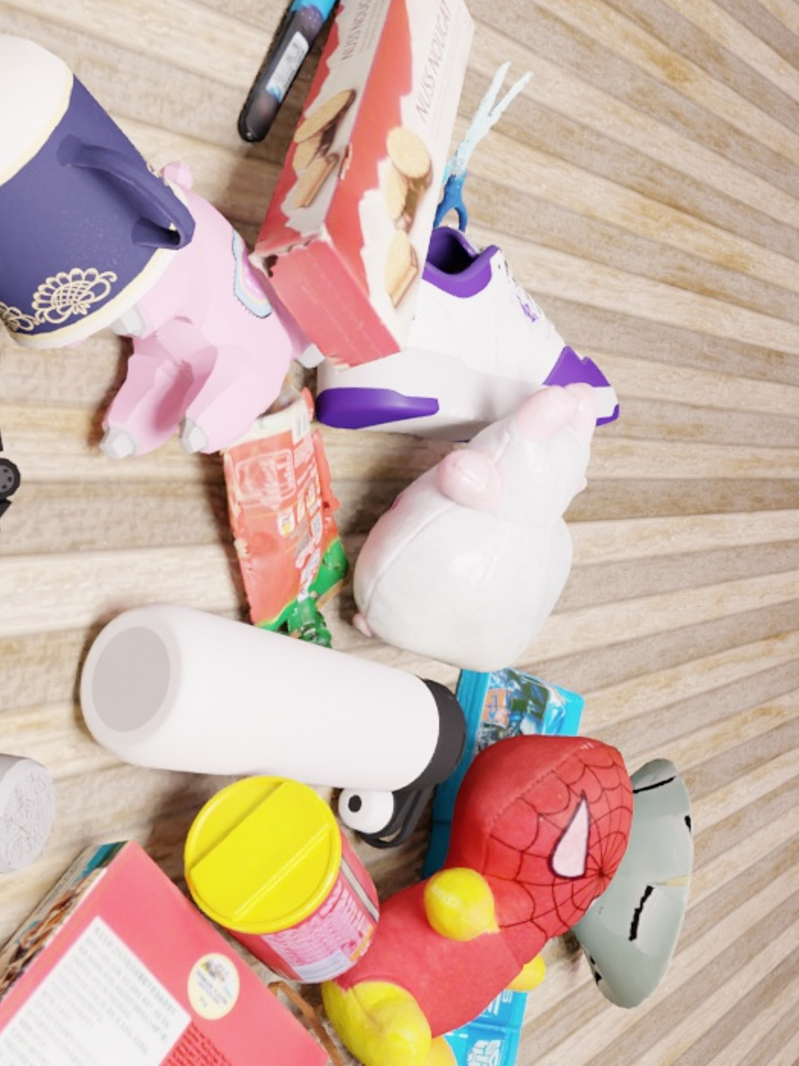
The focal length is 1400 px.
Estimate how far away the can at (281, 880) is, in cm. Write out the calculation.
Edges: (203, 805), (369, 945)
Actual span across the view ~ 9.9 cm
Span in pixels = sqrt((369 - 203)**2 + (945 - 805)**2) = 217 px
Depth = focal length * actual span / span in pixels = 1400 * 9.9 / 217 = 63.9 cm
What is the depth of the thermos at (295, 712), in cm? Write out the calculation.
Edges: (88, 648), (451, 773)
Actual span across the view ~ 18.4 cm
Span in pixels = sqrt((451 - 88)**2 + (773 - 648)**2) = 384 px
Depth = focal length * actual span / span in pixels = 1400 * 18.4 / 384 = 67.1 cm
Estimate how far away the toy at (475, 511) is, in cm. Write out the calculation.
Edges: (553, 386), (458, 668)
Actual span across the view ~ 15.9 cm
Span in pixels = sqrt((553 - 458)**2 + (668 - 386)**2) = 298 px
Depth = focal length * actual span / span in pixels = 1400 * 15.9 / 298 = 74.7 cm
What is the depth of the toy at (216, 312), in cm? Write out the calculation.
Edges: (188, 169), (98, 447)
Actual span across the view ~ 12.8 cm
Span in pixels = sqrt((188 - 98)**2 + (447 - 169)**2) = 292 px
Depth = focal length * actual span / span in pixels = 1400 * 12.8 / 292 = 61.4 cm
